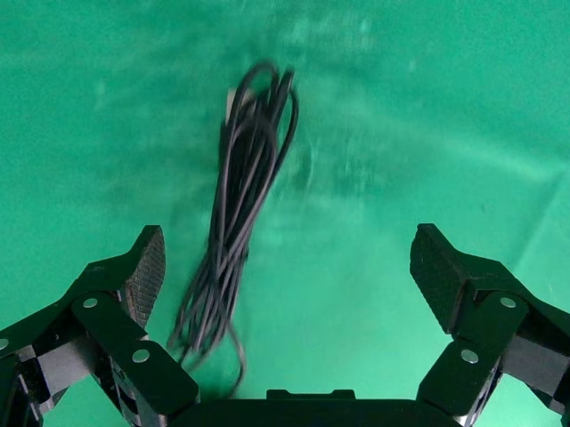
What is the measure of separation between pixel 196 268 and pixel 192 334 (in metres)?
0.038

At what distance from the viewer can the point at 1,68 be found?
147 millimetres

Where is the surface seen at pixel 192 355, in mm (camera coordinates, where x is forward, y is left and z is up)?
(210, 51, -78)

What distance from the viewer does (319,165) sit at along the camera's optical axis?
0.196 metres

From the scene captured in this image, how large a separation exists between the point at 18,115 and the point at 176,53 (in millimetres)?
70

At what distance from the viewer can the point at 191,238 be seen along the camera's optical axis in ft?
0.625

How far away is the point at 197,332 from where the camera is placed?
0.669ft

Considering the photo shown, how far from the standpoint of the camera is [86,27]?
5.97 inches

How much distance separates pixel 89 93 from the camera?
159 mm

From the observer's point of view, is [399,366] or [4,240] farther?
[399,366]

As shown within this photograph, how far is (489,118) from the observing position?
0.694 ft

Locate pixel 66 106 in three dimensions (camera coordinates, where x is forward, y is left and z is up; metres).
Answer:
(0.158, 0.091, 0.045)

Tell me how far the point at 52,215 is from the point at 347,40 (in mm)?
156

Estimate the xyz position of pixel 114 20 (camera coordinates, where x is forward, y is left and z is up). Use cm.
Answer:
(15.4, 6.9, 7.8)

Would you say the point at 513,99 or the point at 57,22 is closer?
the point at 57,22

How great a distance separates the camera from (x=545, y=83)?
0.693ft

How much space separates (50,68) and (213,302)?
0.130 metres

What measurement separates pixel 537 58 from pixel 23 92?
0.244 m

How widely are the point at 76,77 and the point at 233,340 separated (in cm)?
15.1

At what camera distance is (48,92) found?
0.506 ft

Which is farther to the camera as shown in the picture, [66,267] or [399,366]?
[399,366]
